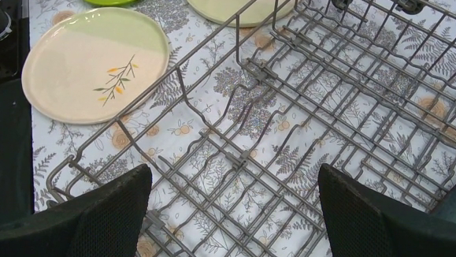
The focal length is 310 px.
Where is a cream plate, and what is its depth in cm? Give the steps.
Pixel: (98, 58)
Edges: (38, 110), (147, 16)
Size in the image = √((147 − 38)² + (110 − 16)²) = 144 px
Real size ≈ 20.9 cm
Depth = focal length × real size ÷ size in the image = 310 × 20.9 ÷ 144 = 45.0 cm
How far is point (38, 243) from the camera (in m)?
0.07
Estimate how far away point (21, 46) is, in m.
0.48
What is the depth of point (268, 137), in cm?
39.9
